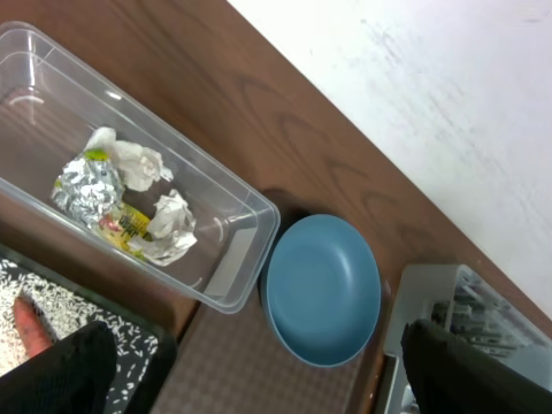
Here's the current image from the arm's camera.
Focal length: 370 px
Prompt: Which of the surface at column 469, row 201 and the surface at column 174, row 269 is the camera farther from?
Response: surface at column 469, row 201

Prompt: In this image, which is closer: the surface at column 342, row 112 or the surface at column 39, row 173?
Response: surface at column 39, row 173

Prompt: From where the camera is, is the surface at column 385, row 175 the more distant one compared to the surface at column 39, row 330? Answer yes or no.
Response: Yes.

